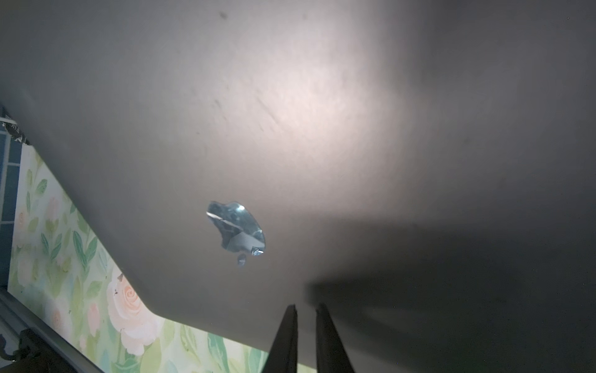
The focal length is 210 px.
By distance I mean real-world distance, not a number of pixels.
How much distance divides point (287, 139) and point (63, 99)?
0.395 feet

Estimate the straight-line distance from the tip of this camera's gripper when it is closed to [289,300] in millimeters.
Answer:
22

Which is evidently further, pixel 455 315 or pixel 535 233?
pixel 455 315

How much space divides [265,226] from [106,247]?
0.16 meters

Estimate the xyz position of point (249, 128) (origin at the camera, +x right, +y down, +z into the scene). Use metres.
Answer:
(-0.019, -0.022, 0.076)

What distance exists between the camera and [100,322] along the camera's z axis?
0.954ft

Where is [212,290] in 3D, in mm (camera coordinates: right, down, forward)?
(-58, 60, 138)

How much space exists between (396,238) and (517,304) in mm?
45

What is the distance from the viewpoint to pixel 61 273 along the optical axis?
34.4cm

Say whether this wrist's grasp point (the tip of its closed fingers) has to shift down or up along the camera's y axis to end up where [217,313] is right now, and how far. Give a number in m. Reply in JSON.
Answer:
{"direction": "down", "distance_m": 0.032}

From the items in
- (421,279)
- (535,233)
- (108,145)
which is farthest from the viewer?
(108,145)

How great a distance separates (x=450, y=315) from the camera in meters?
0.08

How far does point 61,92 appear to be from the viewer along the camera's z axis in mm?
102

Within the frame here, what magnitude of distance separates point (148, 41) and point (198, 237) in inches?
3.36

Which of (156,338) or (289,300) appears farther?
(156,338)

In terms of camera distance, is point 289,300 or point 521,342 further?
point 289,300

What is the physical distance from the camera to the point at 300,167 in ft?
0.25

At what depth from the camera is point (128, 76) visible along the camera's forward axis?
0.276ft

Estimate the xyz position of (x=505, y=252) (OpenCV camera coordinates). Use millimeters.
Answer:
(65, 18, 66)

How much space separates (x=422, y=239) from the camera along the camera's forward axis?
74 millimetres

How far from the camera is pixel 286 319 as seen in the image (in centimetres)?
8.3

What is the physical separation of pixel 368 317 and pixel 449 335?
1.30 inches

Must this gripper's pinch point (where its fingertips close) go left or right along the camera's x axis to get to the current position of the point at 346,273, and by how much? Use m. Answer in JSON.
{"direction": "right", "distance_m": 0.020}

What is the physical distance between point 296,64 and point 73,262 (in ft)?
1.54

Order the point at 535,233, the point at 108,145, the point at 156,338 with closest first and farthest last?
the point at 535,233
the point at 108,145
the point at 156,338

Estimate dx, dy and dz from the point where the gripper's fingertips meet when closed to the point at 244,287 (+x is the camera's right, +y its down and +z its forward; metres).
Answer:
(-0.034, 0.002, 0.029)

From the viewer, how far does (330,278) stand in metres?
0.10
